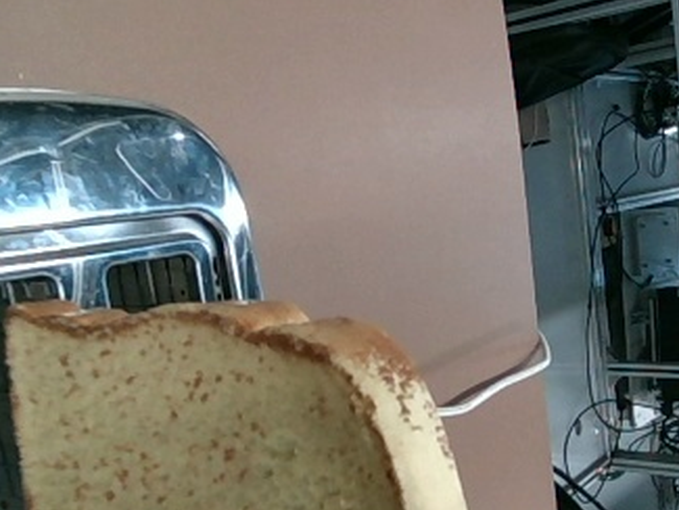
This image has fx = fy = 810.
Estimate the camera's range to the crust at (412, 448).
Approx. 5.9 in
Estimate the camera's range to the brown speckled bread slice at (212, 492).
Approx. 7.2 in
Estimate the camera's range to the point at (216, 289).
Approx. 12.1 in
Estimate the camera's range to the point at (389, 331).
Approx. 25.4 in
Estimate the camera's range to the point at (143, 109).
Approx. 11.5 in
Estimate the camera's range to the point at (375, 216).
Approx. 25.2 in
Give the depth of the point at (197, 34) relative to the camera.
Approx. 21.0 in
